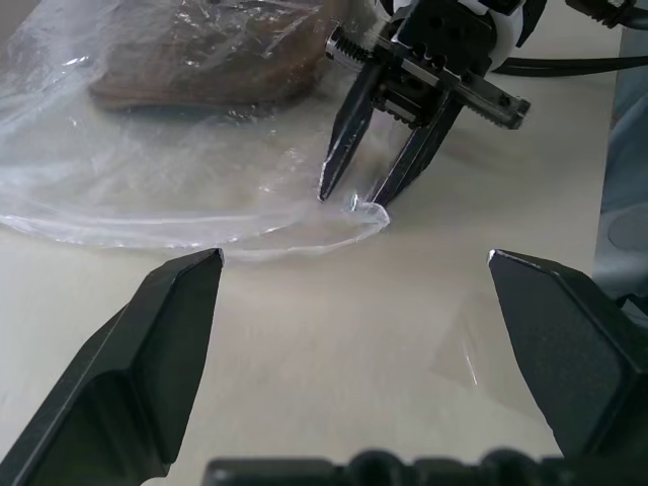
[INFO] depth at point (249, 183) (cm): 20.0
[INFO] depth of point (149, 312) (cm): 6.7
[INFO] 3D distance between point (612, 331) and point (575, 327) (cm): 0.6
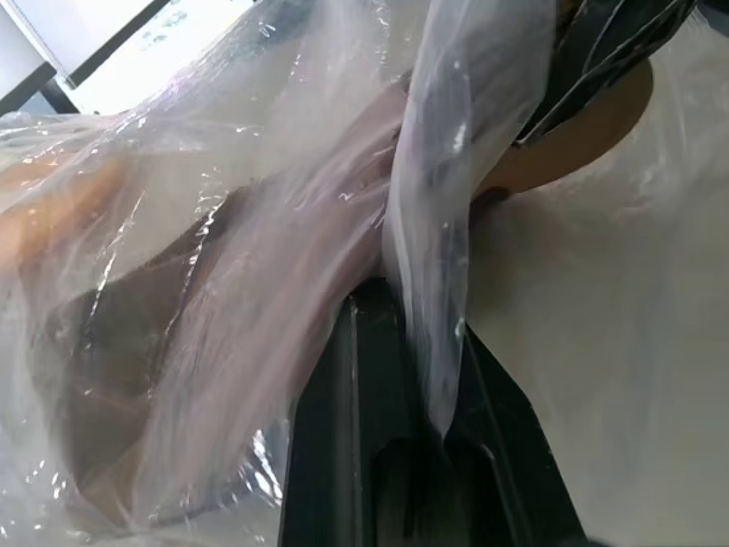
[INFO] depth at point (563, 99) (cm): 8.7
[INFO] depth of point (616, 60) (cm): 8.6
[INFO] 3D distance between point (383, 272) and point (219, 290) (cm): 4.8
